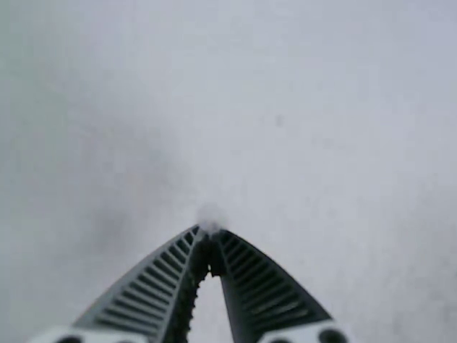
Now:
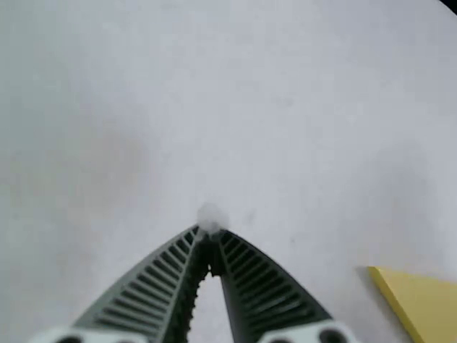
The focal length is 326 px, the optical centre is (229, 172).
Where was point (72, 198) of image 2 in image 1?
[66, 95]
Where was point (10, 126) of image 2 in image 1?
out of view
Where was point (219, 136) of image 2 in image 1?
[231, 27]
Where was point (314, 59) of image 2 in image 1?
out of view
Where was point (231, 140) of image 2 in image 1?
[244, 31]
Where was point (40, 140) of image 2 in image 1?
[25, 29]
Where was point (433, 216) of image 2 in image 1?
out of view
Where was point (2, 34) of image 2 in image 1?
out of view
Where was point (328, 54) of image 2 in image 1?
out of view
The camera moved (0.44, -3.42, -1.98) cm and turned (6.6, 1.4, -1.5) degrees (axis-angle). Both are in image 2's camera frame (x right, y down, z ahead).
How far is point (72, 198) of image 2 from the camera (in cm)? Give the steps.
Same point in image 1: (66, 95)
Lens distortion: small
Corrected for the turn = (66, 95) rotated by (-6.6, -1.4, 1.5) degrees = (61, 129)
Disparity in y = 129 − 198 = -69 px
Pixels from centre = 129 − 172 = -43 px
Depth = (focal length × move down − pixels from centre × move ahead) ÷ disparity = (326 × (-3.42) − (-43) × (-1.98)) ÷ (-69) = (-1114.92 − 85.14) ÷ (-69) = -1200.06 ÷ (-69) = 17.4 cm
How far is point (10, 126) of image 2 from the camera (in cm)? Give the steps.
Same point in image 1: out of view, so can't triangulate
Depth by eye ≈ 17.5 cm
